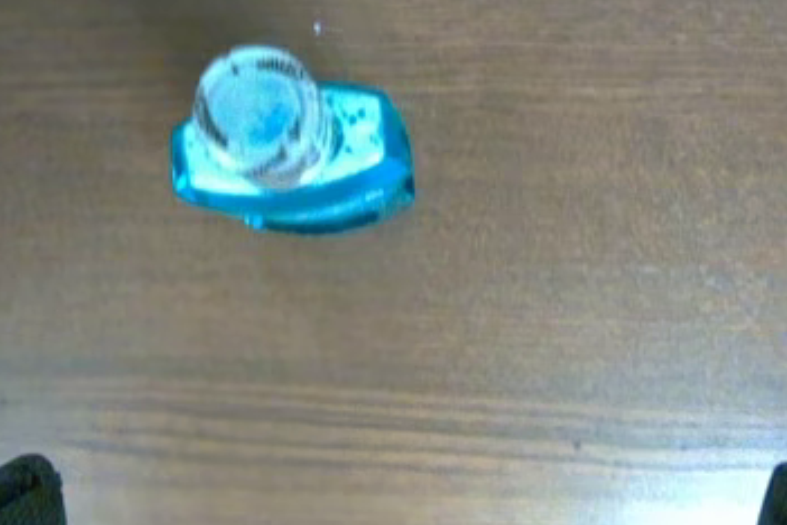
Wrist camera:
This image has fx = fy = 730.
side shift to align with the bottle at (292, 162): 3 centimetres to the left
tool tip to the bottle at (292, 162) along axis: 12 centimetres
